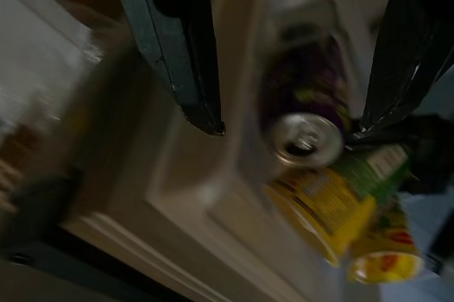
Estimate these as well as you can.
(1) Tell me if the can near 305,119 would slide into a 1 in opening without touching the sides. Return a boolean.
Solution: false
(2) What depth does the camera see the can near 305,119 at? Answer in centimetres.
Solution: About 20.9 cm.
